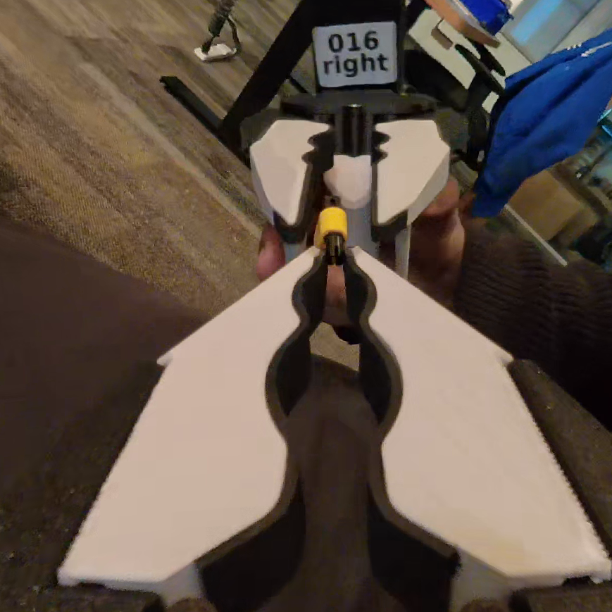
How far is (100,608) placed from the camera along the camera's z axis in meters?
0.062

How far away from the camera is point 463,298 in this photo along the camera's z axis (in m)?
0.341

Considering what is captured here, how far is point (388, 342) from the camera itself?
10.0 cm

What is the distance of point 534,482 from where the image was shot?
73mm

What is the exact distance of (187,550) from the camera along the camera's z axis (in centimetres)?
6.7

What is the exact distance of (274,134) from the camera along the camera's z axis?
8.90 inches
